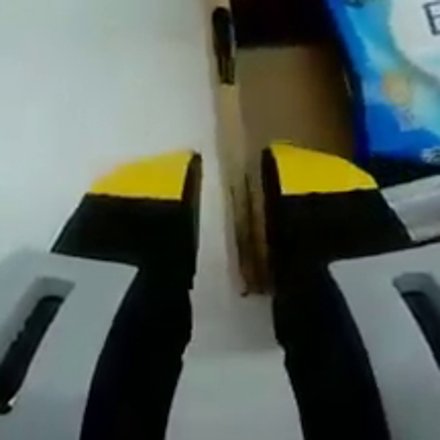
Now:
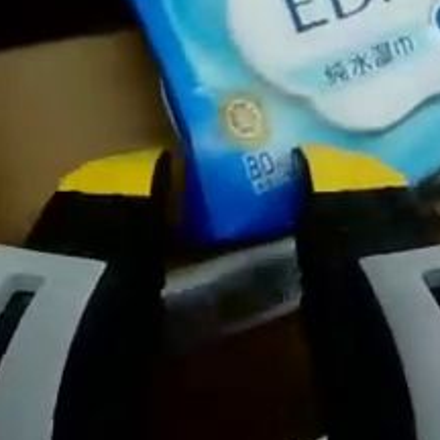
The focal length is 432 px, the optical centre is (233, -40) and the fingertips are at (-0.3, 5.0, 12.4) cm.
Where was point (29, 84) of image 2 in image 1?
[261, 69]
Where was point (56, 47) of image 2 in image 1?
[279, 45]
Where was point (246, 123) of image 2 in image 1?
[397, 92]
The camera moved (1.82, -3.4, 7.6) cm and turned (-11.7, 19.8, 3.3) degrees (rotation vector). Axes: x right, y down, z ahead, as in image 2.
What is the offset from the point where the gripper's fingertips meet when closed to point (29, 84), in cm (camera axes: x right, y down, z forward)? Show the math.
In image 1: (261, 69)
Lens distortion: too large to triangulate
Estimated depth ≈ 14.3 cm
Right of the camera ≈ -7.6 cm
Down from the camera ≈ 4.6 cm
From the fingertips = (right, down, depth) - fingertips = (-7.6, 4.6, 14.3) - (-0.3, 5.0, 12.4) = (-7.3, -0.4, 1.9) cm
Between the fingers? no
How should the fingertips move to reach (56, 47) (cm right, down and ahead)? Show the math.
In image 1: (279, 45)
Lens distortion: noticeable, but triangulation still works here
Corrected for the turn = (279, 45) rotated by (11.7, -19.8, -3.3) degrees = (130, -43)
Shift in y = -43 - 47 = -90 px
Pixels from centre = -43 - (-40) = -3 px
Depth = (focal length × move down - pixels from centre × move ahead) / shift = (432 × (-3.4) - (-3) × 7.6) / (-90) = (-1468.8 - (-22.8)) / (-90) = -1446 / (-90) = 16.1 cm
Right of the camera ≈ -7.2 cm
Down from the camera ≈ 3.5 cm
From the fingertips = (right, down, depth) - fingertips = (-7.2, 3.5, 16.1) - (-0.3, 5.0, 12.4) = (-6.9, -1.5, 3.7) cm
Between the fingers? no
